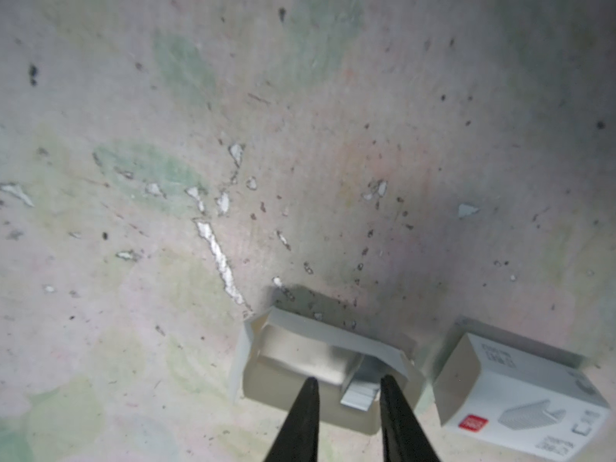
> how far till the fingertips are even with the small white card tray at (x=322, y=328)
0.5 in
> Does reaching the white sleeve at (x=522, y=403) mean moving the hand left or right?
Right
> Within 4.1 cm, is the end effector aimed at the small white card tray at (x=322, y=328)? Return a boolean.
True
